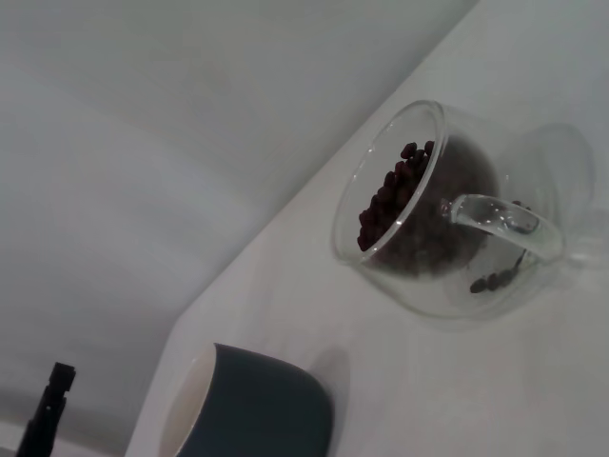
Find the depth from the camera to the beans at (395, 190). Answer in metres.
0.298 metres
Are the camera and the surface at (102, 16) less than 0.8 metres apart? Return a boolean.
True
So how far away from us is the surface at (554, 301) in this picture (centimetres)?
25.2 centimetres
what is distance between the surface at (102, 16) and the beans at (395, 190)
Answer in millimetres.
383 millimetres
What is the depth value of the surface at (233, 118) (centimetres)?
61.6 centimetres
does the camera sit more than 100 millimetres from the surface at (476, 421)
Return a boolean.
True
